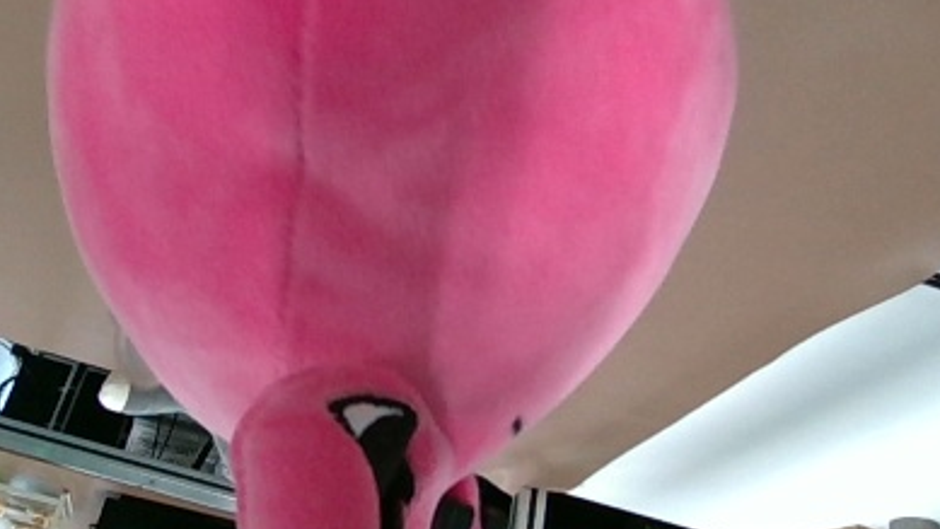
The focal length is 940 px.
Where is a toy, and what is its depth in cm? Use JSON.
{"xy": [385, 56], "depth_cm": 15.1}
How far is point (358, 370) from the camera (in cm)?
14.3
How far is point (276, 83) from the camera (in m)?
0.15
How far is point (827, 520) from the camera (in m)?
1.32
